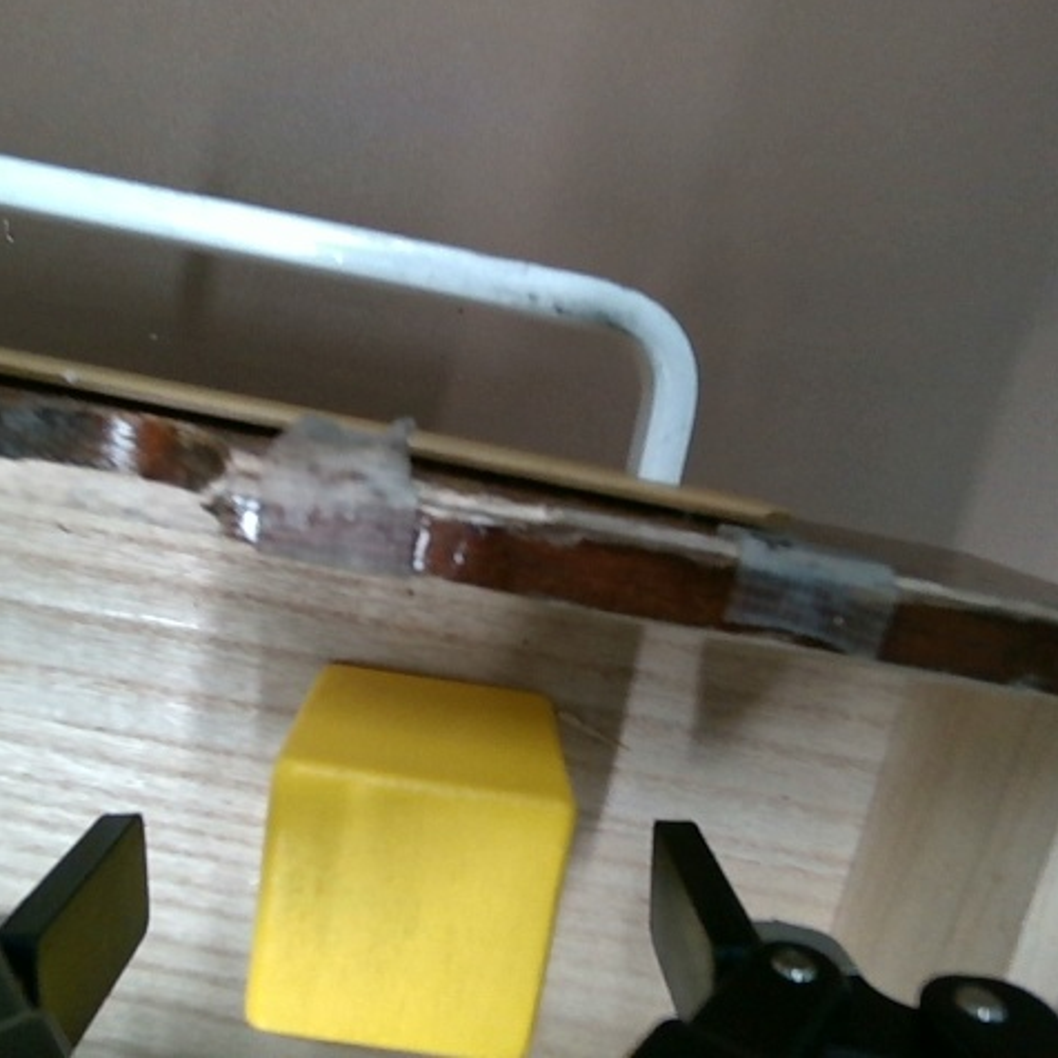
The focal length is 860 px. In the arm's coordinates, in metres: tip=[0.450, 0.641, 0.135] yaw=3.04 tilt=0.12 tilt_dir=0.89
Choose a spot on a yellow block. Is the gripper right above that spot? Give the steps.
Yellow block: pixel (412, 859)
Where the gripper would land: (406, 841)
Error right in the image ≈ 0.004 m
Error up in the image ≈ 0.012 m (measured parallel to the ground, though from here the point appears below the landing spot)
Image right, in the arm's axes = (cos(yaw), sin(yaw)) = (cos(3.04), sin(3.04)) = (-0.995, 0.101)
Image up, in the arm's axes = (-sin(yaw), cos(yaw)) = (-0.101, -0.995)
Move = error right × image right + error up × image up = 0.004 × (-0.995, 0.101) + 0.012 × (-0.101, -0.995) = (-0.005, -0.012) m
Target = tip + move = (0.450, 0.641) + (-0.005, -0.012) = (0.445, 0.629) m
Length of the move = √((-0.005)² + (-0.012)²) = 0.013 m
Lined up (within 0.02 m)? 0.013 < 0.02, so yes
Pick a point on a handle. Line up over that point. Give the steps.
Handle: pixel (412, 258)
Where the gripper would land: (406, 841)
Error right in the image ≈ 0.004 m
Error up in the image ≈ 0.106 m
Image right, in the arm's axes = (cos(yaw), sin(yaw)) = (cos(3.04), sin(3.04)) = (-0.995, 0.101)
Image up, in the arm's axes = (-sin(yaw), cos(yaw)) = (-0.101, -0.995)
Move = error right × image right + error up × image up = 0.004 × (-0.995, 0.101) + 0.106 × (-0.101, -0.995) = (-0.015, -0.105) m
Target = tip + move = (0.450, 0.641) + (-0.015, -0.105) = (0.435, 0.536) m
Length of the move = √((-0.015)² + (-0.105)²) = 0.106 m
Lined up before the move (within 0.02 m)? 0.106 ≥ 0.02, so no
